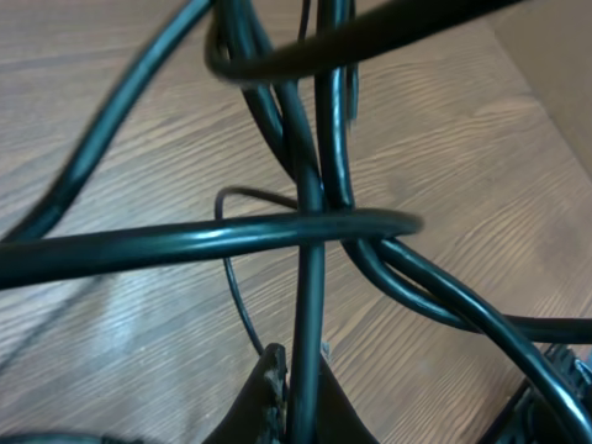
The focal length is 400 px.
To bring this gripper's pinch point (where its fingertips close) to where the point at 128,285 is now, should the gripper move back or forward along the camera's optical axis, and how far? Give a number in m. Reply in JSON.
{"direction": "forward", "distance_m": 0.258}

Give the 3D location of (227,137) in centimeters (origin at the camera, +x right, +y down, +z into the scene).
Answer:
(-7.8, -9.6, 45.7)

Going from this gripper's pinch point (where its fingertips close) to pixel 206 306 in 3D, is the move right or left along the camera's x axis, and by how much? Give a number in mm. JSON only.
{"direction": "left", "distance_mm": 84}

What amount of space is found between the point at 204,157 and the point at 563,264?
61.7 centimetres

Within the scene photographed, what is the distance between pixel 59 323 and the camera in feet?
1.050

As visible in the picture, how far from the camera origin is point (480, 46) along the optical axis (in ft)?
2.680

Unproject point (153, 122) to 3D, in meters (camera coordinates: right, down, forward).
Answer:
(-0.150, -0.104, 0.421)

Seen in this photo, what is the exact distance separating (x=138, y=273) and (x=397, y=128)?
1.380ft

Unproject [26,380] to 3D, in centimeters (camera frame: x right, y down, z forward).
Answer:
(-20.2, 11.9, 29.8)

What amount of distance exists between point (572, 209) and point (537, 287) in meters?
0.240

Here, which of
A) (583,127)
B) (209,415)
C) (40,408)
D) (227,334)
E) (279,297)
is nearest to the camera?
(40,408)

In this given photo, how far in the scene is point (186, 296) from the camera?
37.3 cm

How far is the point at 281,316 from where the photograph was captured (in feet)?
1.341

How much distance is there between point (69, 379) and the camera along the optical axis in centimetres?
31.0

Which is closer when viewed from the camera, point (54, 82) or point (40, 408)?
point (40, 408)

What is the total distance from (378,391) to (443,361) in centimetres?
10.6

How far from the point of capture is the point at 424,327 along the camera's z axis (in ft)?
1.598

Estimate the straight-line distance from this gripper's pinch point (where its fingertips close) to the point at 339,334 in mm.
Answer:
350

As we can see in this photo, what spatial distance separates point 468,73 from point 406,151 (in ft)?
0.955

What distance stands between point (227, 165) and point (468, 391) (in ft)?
1.290

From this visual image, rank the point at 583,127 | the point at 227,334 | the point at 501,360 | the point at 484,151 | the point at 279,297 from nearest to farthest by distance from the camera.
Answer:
the point at 227,334 → the point at 279,297 → the point at 501,360 → the point at 484,151 → the point at 583,127

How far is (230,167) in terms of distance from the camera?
444 millimetres

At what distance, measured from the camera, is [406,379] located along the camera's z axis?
0.450 metres

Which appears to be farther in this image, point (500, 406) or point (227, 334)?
point (500, 406)

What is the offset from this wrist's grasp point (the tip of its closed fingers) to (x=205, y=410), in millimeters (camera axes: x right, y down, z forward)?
(-78, 129, 251)

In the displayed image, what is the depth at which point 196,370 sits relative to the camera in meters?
0.354

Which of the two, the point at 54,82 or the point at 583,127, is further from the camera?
the point at 583,127
